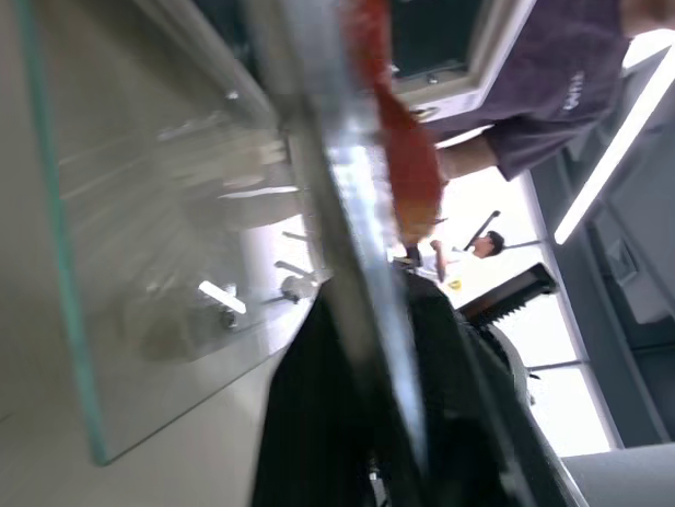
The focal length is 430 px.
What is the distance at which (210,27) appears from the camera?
21.6 cm

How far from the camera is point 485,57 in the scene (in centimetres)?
28.2

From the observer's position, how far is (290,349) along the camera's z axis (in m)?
0.07

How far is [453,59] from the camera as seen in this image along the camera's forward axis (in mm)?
301

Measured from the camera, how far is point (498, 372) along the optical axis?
0.209ft

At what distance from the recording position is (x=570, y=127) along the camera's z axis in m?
0.90

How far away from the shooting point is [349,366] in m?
0.06
